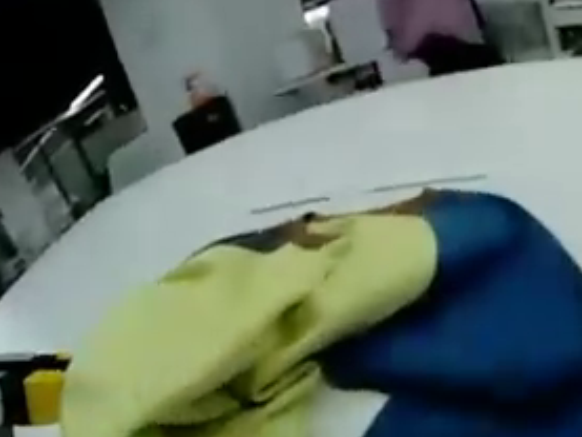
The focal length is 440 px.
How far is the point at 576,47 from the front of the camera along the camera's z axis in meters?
1.776

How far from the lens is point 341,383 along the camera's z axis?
0.687 ft

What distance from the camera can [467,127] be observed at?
51.0cm

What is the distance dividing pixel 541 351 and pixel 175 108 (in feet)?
10.657

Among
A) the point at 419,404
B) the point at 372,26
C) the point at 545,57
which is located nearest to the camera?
the point at 419,404

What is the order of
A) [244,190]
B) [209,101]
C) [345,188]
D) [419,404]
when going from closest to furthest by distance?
[419,404] → [345,188] → [244,190] → [209,101]

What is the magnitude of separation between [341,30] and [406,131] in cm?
204.2

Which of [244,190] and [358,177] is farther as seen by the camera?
[244,190]

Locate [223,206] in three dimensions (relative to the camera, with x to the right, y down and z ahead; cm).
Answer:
(-9.9, -2.0, 65.1)

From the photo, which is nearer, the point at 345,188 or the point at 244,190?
the point at 345,188

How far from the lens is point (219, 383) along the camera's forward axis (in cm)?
18.8

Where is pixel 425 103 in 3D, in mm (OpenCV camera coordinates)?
(211, -199, 717)

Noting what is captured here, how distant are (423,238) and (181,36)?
304.6 centimetres

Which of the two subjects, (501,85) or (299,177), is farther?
(501,85)

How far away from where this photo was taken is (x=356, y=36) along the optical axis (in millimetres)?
2381

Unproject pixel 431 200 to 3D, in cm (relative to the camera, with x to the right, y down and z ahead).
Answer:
(10.4, -1.5, 32.3)

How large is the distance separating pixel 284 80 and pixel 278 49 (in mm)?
212

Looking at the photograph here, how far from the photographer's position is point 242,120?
2.940 m

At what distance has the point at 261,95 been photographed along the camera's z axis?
3.034 m

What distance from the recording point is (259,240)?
41.8 cm

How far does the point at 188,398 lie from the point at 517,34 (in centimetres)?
229.1

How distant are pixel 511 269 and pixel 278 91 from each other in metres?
2.695

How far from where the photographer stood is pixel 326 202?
46.3 cm
